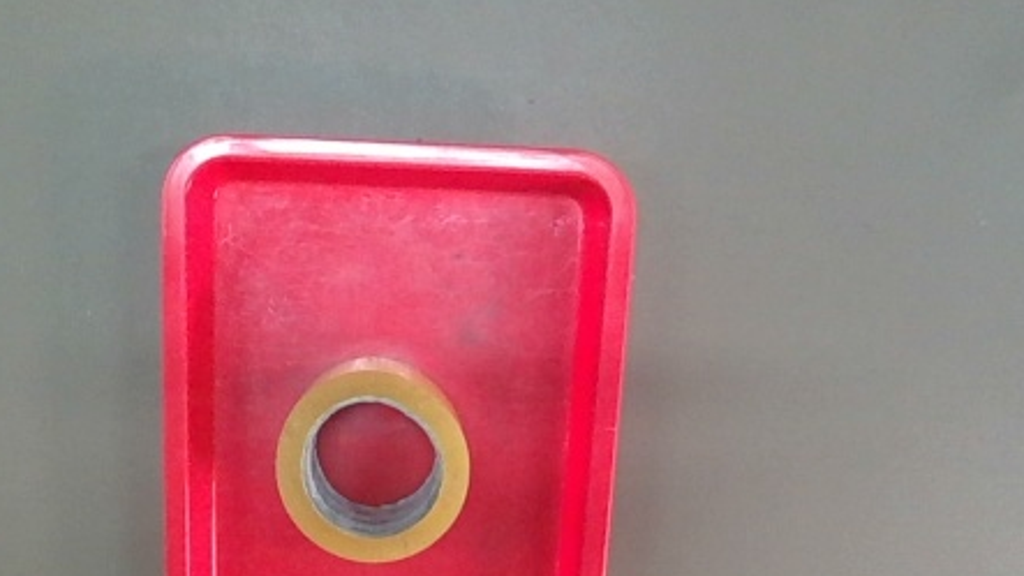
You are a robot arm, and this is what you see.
Query: If the length of the red tray at [463, 274] is found by multiplying the length of the tape by some factor, would a factor bigger than 1 be wrong? Return JSON.
Result: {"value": "no"}
Query: If an opening were sized for the tape but the red tray at [463, 274] needed to pass through, would it be too wide or too narrow? Return JSON.
Result: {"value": "too narrow"}
